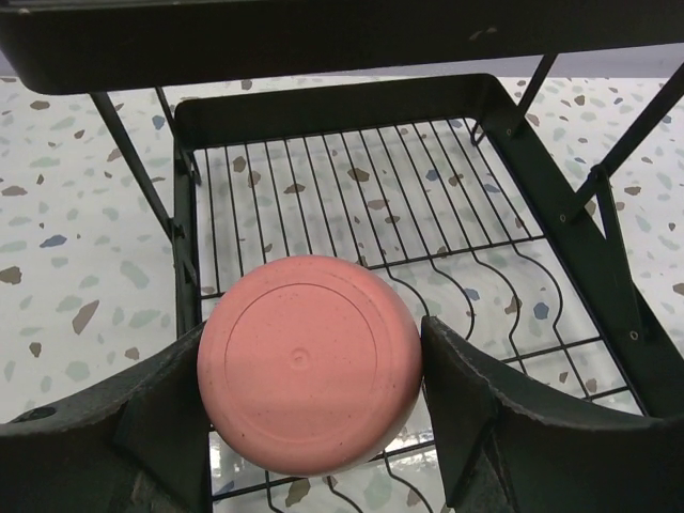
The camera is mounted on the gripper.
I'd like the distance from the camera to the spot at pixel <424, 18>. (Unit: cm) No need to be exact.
9 cm
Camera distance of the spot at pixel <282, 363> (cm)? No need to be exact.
11 cm
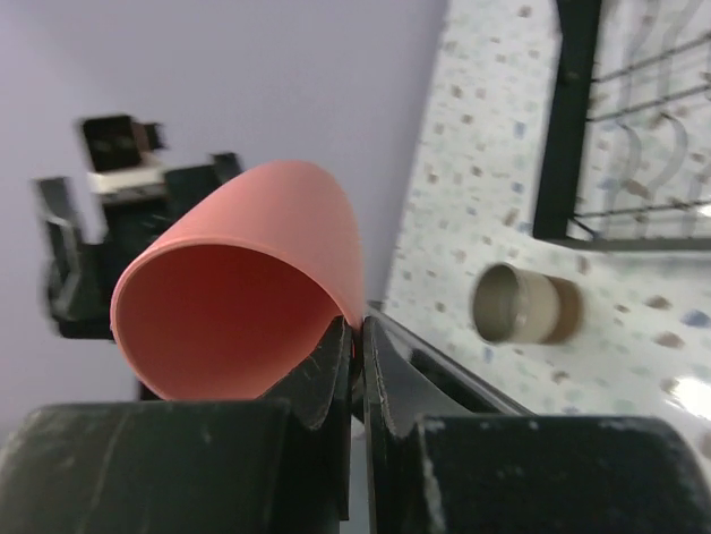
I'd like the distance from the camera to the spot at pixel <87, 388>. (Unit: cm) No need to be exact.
69 cm
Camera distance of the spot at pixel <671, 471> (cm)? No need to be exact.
3 cm
